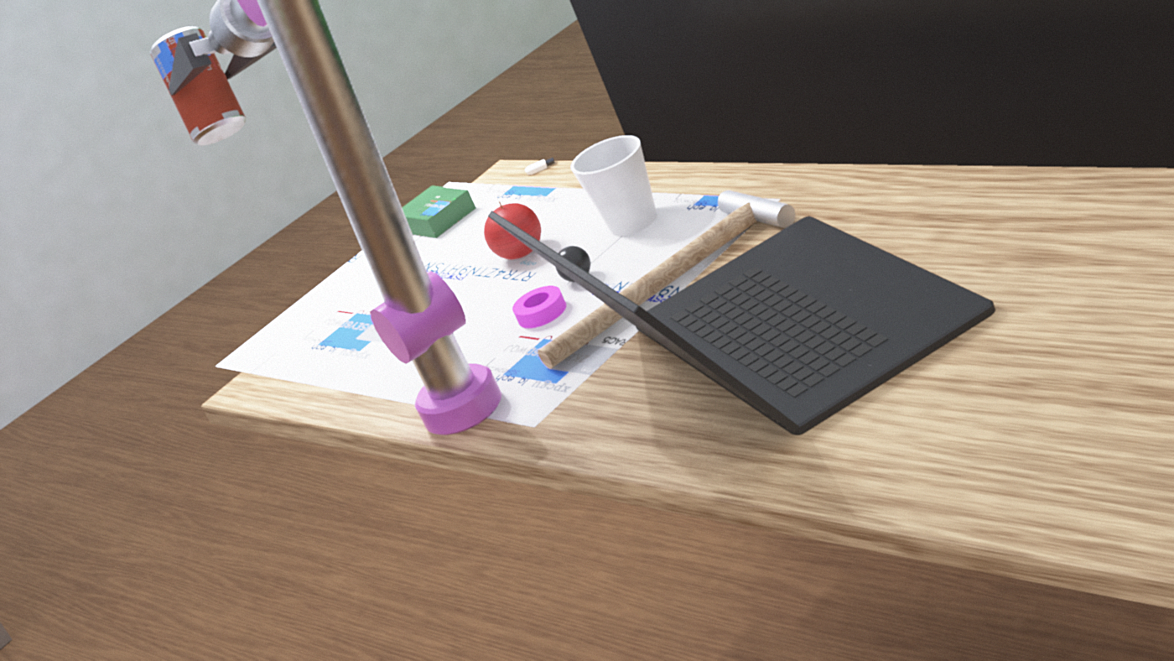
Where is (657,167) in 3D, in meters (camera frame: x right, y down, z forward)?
(0.090, -0.208, 2.363)

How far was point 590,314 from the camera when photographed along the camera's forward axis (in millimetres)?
2026

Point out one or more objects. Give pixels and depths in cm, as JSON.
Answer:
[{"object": "can", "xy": [202, 95], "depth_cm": 208.6}]

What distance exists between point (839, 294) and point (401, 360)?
1.517 ft

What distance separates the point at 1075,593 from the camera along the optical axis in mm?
2687

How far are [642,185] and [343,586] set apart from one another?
1506 millimetres

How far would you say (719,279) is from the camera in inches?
79.21

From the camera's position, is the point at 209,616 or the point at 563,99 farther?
the point at 563,99

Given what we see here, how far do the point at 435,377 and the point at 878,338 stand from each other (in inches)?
18.64

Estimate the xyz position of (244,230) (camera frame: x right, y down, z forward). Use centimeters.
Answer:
(-94.2, -27.5, 508.9)

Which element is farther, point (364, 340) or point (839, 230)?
point (364, 340)

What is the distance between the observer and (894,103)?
2400 millimetres

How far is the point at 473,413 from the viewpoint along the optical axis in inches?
77.03

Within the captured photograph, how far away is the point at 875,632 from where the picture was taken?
2780 mm

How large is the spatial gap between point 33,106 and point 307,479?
142.9cm

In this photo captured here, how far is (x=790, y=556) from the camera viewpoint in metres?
3.017

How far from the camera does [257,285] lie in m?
4.879

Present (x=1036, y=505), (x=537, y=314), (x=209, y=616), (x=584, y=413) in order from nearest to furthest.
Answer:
(x=1036, y=505)
(x=584, y=413)
(x=537, y=314)
(x=209, y=616)
